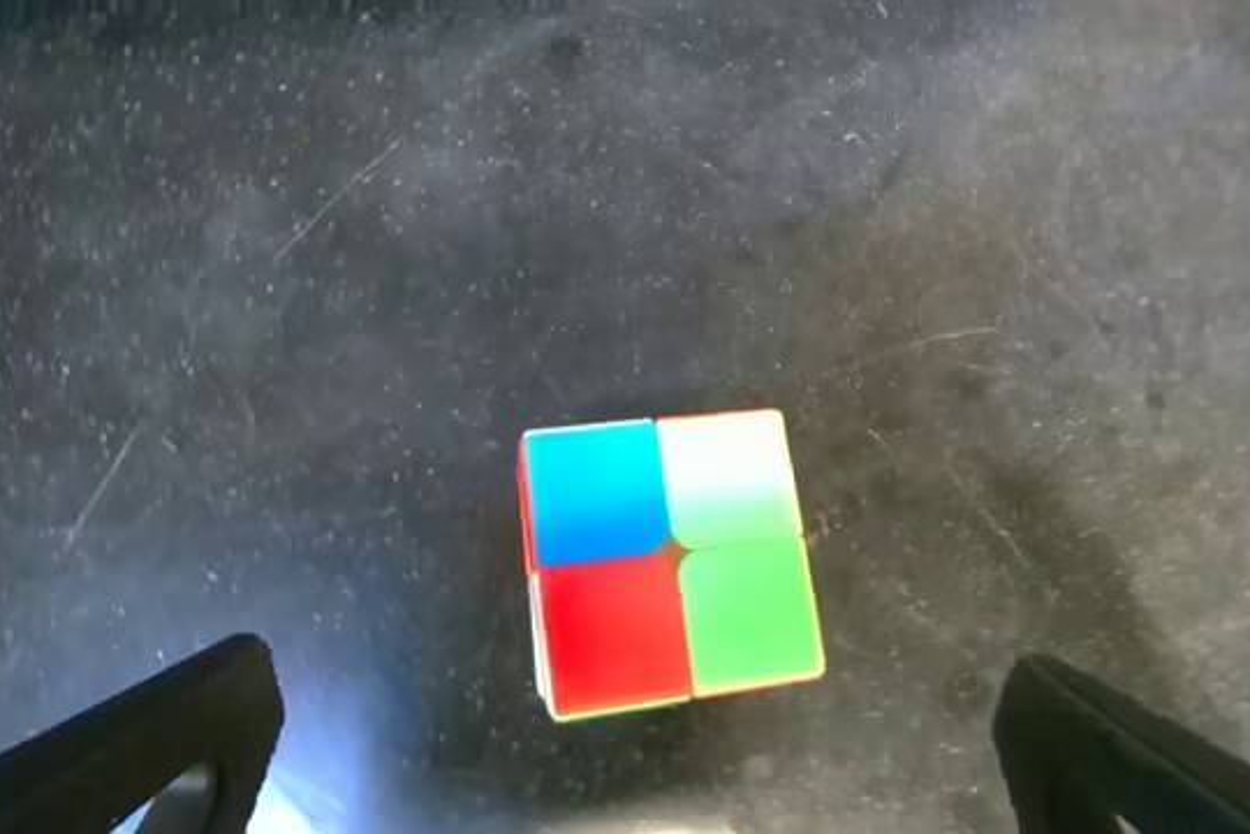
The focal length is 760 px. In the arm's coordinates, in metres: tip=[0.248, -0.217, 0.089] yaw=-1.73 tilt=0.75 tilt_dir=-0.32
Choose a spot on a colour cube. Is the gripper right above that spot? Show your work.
Colour cube: pixel (667, 554)
Spot straight below the gripper: (616, 647)
Error right in the image ≈ 0.009 m
Error up in the image ≈ 0.016 m
Image right, in the arm's axes = (cos(yaw), sin(yaw)) = (cos(-1.73), sin(-1.73)) = (-0.159, -0.987)
Image up, in the arm's axes = (-sin(yaw), cos(yaw)) = (0.987, -0.159)
Move = error right * image right + error up * image up = 0.009 * (-0.159, -0.987) + 0.016 * (0.987, -0.159) = (0.014, -0.011) m
Goal = tip + move = (0.248, -0.217) + (0.014, -0.011) = (0.262, -0.228) m
Distance to move = sqrt(0.014^2 + (-0.011)^2) = 0.018 m
Lined up (within 0.02 m)? 0.018 < 0.02, so yes
